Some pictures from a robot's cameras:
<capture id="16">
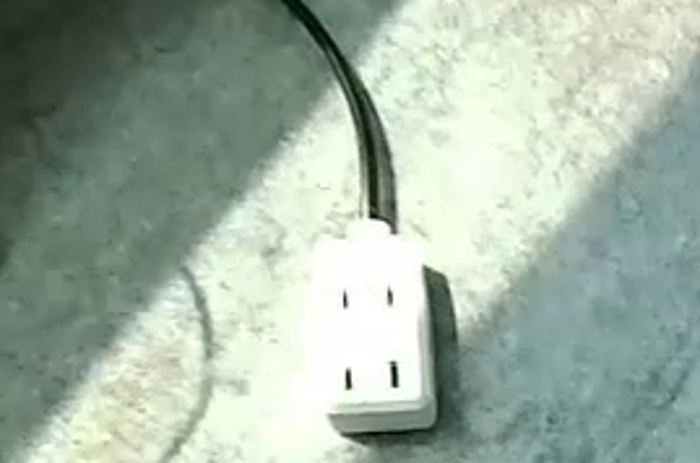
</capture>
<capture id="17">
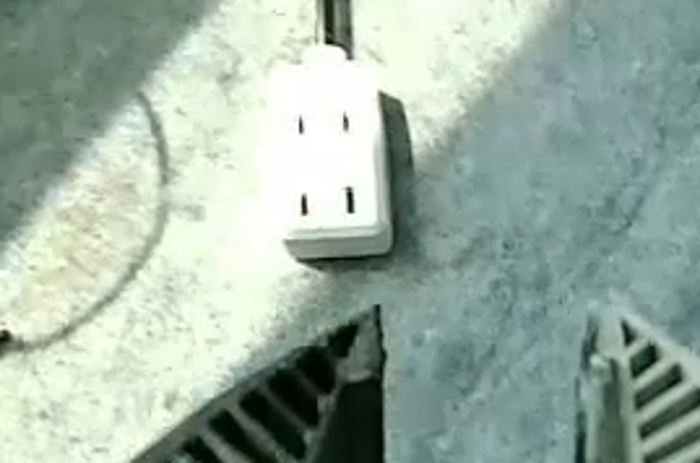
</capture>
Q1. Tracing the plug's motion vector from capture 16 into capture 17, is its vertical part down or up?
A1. Up

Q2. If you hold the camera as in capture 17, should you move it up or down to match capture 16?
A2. Up

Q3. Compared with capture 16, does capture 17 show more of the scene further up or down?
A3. Down

